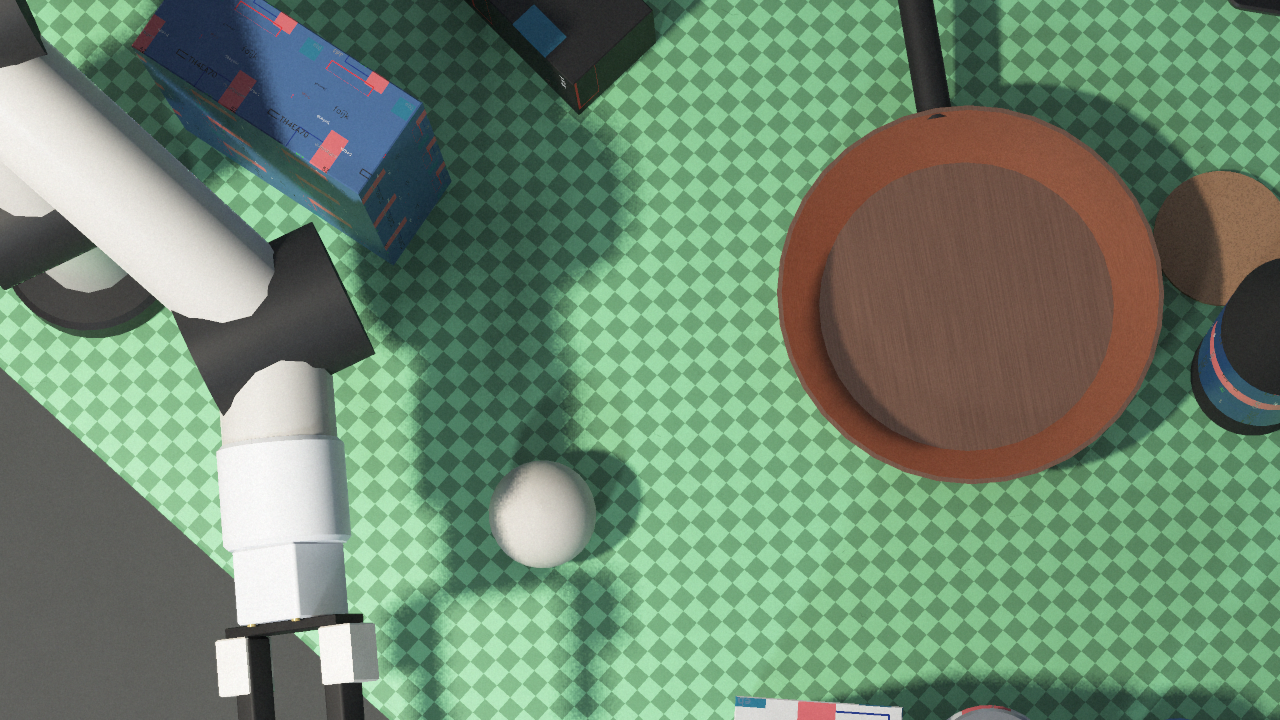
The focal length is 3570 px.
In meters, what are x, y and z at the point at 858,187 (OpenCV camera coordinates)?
(0.138, -0.109, 2.258)

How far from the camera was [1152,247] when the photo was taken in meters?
2.217

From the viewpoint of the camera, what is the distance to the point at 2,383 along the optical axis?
3208 mm

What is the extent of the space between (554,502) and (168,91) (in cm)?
34.4

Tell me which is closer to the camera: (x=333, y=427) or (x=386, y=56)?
(x=333, y=427)

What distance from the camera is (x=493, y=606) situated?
2.236 meters

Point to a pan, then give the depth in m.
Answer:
[969,286], 2.258 m

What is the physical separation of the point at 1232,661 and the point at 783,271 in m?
0.369

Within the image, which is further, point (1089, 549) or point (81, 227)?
point (1089, 549)

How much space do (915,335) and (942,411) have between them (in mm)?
51

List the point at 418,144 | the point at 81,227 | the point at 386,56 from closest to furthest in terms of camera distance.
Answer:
the point at 81,227 → the point at 418,144 → the point at 386,56

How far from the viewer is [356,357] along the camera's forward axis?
6.738ft

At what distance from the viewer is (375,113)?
2.082 meters

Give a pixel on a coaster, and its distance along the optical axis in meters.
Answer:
(1216, 234), 2.259 meters

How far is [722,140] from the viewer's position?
2284mm

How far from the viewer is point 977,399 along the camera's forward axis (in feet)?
7.365

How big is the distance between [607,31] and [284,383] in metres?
0.342

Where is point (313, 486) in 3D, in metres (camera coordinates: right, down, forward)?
(-0.185, 0.072, 2.023)

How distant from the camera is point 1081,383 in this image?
2.245m
